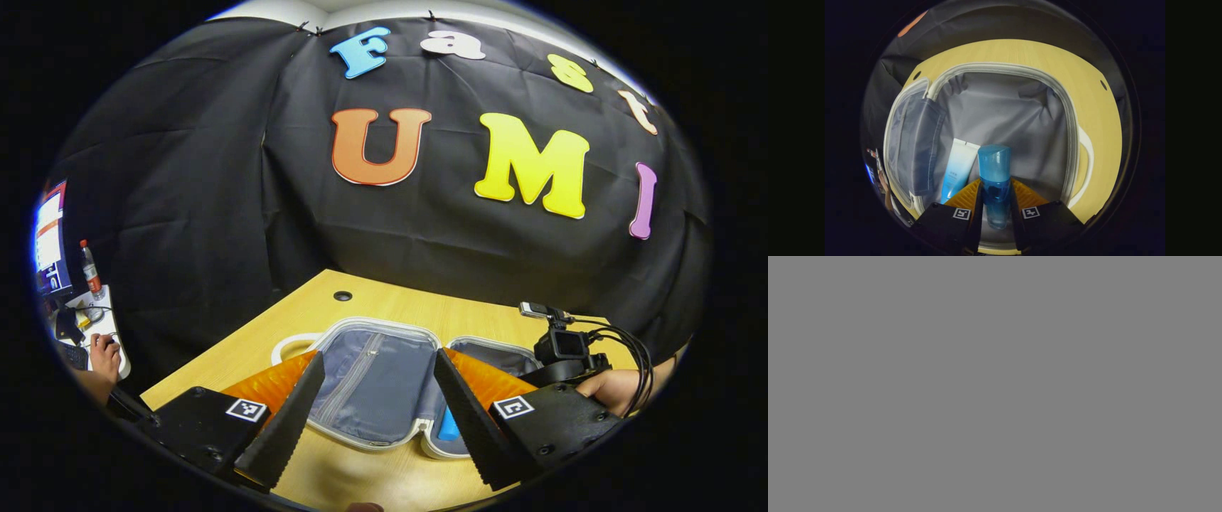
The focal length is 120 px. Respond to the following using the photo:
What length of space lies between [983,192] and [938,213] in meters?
0.063

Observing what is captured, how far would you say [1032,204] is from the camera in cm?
8.2

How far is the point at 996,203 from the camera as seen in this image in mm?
111

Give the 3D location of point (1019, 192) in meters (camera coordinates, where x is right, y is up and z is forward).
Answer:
(0.026, -0.062, 0.106)

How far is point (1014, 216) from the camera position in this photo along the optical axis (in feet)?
0.232

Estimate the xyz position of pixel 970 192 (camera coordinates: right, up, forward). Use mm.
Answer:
(-24, -62, 107)

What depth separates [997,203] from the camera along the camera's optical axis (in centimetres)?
11.1

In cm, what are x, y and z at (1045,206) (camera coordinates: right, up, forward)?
(4.1, -6.1, 7.0)

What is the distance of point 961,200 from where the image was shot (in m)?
0.089

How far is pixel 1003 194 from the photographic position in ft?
0.372

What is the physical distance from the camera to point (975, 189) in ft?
0.370

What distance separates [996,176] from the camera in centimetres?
11.4

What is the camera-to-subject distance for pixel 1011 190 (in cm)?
11.3
